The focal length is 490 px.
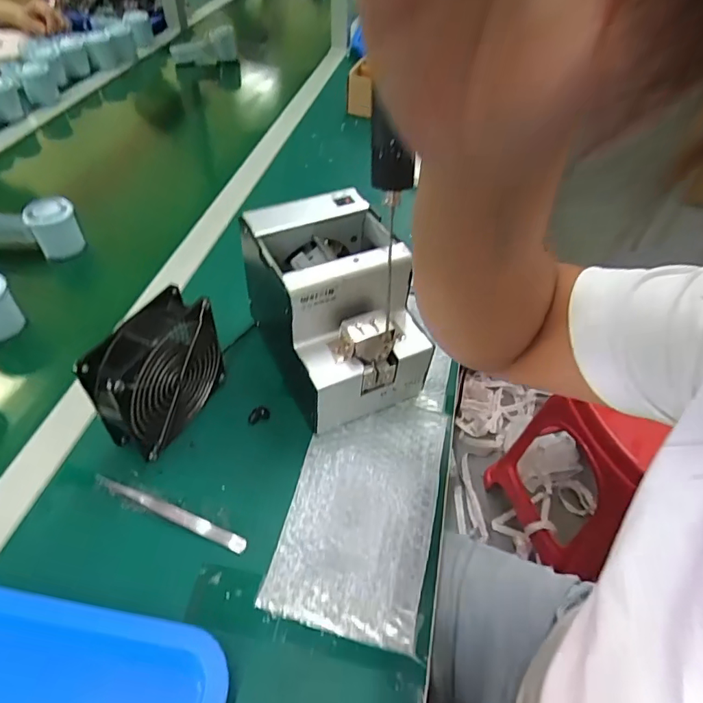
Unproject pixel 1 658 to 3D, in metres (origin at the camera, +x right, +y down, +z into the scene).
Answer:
(-0.258, 0.227, 0.364)

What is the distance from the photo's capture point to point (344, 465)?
457mm

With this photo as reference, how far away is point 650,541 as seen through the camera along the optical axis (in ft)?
1.045

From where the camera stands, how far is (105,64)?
109.5 centimetres

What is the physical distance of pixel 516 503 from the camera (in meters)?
1.202

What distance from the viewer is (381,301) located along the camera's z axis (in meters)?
0.460

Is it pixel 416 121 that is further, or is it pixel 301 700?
pixel 301 700

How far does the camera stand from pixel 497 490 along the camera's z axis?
1213 millimetres

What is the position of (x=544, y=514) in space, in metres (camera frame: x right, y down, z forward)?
(0.469, 0.398, 1.199)

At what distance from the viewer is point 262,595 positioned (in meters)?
0.385

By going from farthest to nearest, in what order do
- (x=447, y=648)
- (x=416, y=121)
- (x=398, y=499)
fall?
(x=447, y=648), (x=398, y=499), (x=416, y=121)

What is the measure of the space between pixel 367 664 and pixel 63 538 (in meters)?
0.270

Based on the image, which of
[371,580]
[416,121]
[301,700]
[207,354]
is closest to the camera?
[416,121]

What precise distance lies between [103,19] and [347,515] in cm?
137.2

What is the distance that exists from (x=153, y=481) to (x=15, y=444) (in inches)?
17.13

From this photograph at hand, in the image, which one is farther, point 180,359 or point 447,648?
point 447,648

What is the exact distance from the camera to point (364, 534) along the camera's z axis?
0.417m

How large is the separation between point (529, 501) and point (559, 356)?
3.270 ft

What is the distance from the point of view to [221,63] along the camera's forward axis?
1.164 m

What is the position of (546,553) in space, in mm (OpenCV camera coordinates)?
(403, 417, 1019)

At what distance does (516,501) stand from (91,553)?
1026 mm

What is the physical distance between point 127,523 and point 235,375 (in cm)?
16.8

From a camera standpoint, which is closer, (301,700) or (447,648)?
(301,700)
